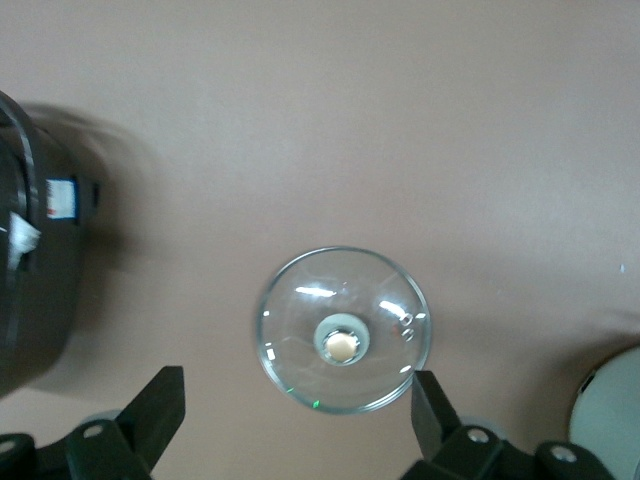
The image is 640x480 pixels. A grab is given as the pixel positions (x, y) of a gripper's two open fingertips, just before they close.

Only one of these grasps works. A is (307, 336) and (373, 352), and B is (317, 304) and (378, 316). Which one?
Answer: A

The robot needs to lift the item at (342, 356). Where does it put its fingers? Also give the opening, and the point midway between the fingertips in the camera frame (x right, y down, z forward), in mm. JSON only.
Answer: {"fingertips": [[311, 333], [372, 341]], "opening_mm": 81, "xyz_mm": [25, 123, 510]}

